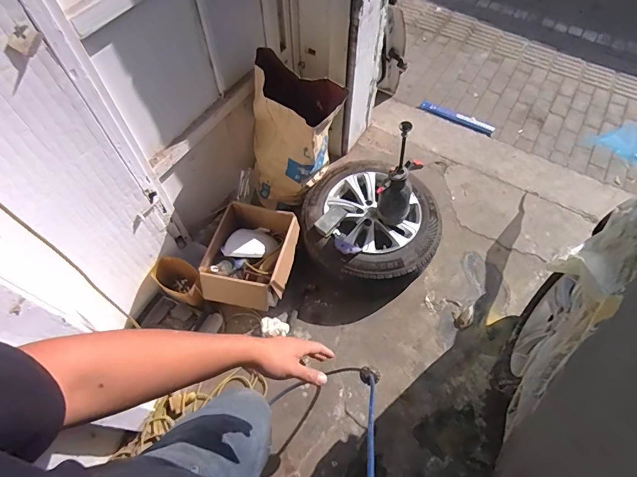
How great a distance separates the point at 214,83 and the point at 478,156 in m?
1.433

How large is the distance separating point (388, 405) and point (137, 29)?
4.786 feet

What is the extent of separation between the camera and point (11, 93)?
2.644 ft

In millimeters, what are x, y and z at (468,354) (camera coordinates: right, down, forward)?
(600, 466, 1550)

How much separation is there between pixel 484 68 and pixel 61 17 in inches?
96.46

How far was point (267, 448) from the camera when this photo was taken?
806mm

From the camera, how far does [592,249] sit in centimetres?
105.7

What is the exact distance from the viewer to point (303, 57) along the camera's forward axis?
1.692 meters

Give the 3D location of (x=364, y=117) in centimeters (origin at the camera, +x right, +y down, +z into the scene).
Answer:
(24.2, -63.0, 201.8)

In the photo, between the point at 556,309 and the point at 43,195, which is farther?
the point at 556,309

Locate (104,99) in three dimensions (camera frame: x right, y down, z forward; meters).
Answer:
(-0.563, -0.368, 1.021)

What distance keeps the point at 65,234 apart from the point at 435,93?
214.7cm

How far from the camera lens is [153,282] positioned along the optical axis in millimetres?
1518

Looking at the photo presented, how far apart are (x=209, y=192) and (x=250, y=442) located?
44.62 inches

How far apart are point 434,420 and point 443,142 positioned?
1.408 meters

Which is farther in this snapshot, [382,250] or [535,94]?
[535,94]

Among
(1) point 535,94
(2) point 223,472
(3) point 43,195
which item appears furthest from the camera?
(1) point 535,94

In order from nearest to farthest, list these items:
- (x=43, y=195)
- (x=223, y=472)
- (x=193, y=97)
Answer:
(x=223, y=472) → (x=43, y=195) → (x=193, y=97)

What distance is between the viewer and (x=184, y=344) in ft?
1.597

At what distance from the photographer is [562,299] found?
1.353m

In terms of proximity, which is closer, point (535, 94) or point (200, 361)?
point (200, 361)

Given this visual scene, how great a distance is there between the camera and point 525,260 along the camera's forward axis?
173.8cm

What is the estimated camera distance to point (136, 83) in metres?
1.095
